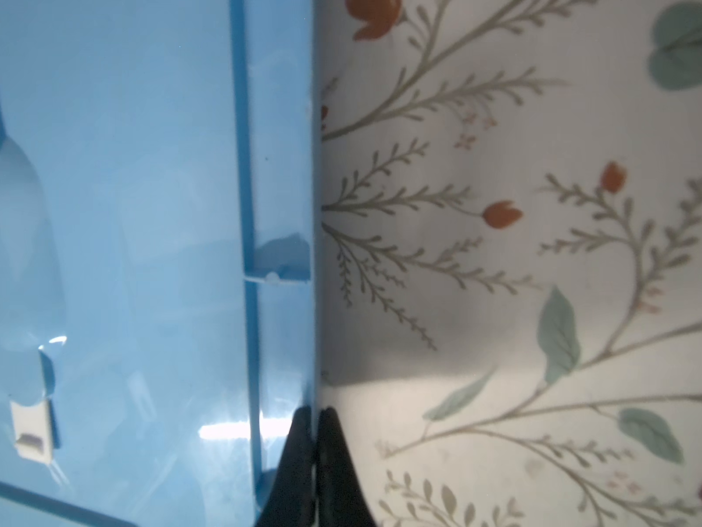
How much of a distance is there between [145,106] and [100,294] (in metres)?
0.062

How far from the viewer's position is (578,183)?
0.288 feet

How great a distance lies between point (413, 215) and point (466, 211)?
0.049ft

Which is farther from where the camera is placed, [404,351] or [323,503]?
[404,351]

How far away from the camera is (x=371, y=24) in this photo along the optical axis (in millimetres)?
81

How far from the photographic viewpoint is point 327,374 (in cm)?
10.6

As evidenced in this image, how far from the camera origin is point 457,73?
83 mm

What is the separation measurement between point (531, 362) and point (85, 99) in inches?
6.24

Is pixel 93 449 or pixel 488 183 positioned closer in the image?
pixel 488 183

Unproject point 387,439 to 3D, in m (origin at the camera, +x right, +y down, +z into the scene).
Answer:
(0.012, 0.060, 0.111)

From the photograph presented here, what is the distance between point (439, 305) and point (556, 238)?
0.037 meters

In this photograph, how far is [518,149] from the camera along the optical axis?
0.087 meters

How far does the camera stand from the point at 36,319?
0.101 m

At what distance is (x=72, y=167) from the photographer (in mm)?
86

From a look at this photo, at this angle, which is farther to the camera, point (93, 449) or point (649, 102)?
point (93, 449)

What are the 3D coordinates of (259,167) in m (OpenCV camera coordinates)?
(-0.028, -0.028, 0.087)

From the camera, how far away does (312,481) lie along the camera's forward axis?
66 millimetres

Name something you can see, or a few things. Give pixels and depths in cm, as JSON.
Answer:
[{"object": "blue lid", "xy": [116, 228], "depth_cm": 8.9}]
